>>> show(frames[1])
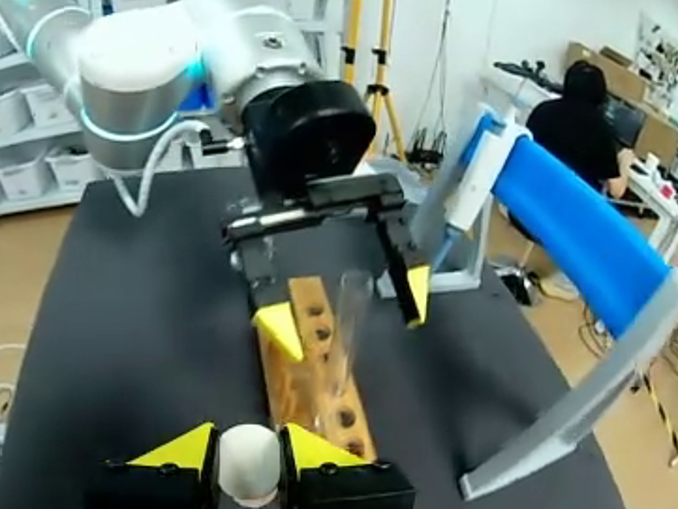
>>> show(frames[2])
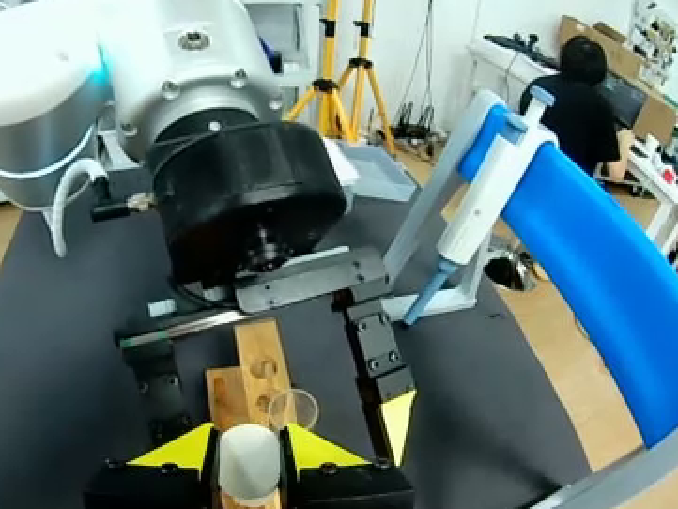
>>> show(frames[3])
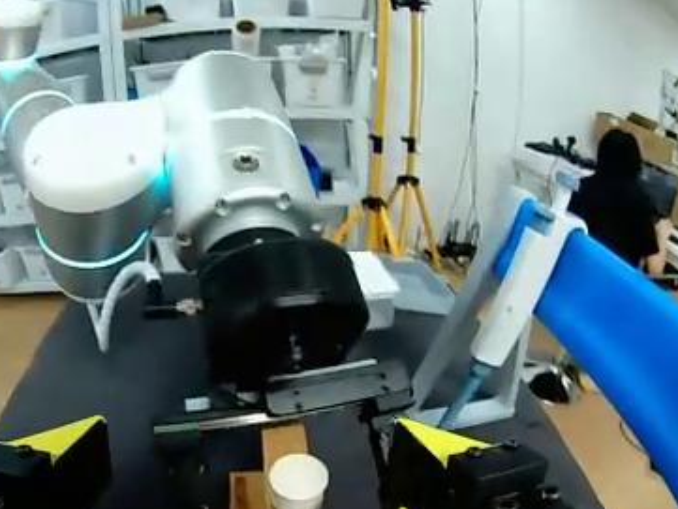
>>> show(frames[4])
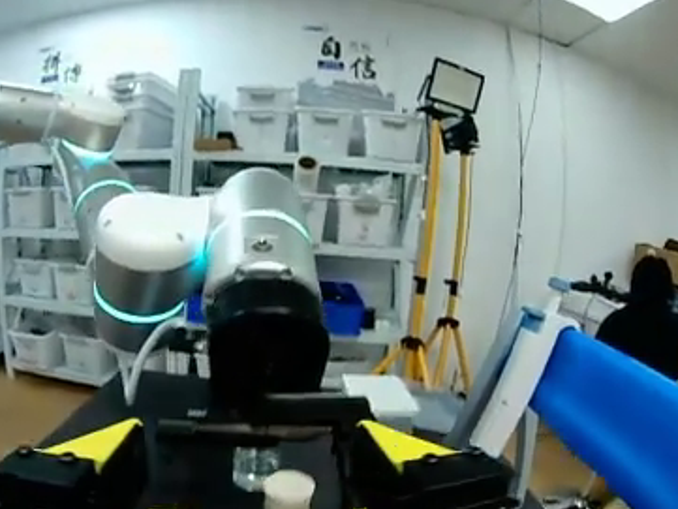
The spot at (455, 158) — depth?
2.36 meters.
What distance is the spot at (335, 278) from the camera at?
2.42 meters.
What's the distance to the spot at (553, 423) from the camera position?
0.24 meters.
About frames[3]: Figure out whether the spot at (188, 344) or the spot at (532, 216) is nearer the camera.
The spot at (532, 216).
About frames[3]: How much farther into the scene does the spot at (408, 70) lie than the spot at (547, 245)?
1.92 meters.
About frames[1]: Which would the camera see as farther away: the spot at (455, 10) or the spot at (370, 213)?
The spot at (455, 10).
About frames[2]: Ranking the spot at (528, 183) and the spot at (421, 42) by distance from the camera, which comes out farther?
The spot at (421, 42).
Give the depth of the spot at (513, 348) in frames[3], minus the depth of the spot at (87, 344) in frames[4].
-1.42 meters.
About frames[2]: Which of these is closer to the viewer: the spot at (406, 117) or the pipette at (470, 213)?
The pipette at (470, 213).
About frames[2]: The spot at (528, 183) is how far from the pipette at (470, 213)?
0.05 meters.
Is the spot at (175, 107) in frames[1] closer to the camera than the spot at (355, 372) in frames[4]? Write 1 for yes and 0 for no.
1
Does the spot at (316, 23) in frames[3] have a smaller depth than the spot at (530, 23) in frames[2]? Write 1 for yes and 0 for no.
1
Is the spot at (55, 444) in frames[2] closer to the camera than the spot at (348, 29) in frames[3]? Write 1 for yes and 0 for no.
1
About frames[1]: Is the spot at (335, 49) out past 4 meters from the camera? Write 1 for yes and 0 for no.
0
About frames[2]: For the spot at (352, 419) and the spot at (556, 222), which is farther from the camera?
The spot at (352, 419).
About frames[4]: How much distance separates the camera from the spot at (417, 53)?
2.34 meters.
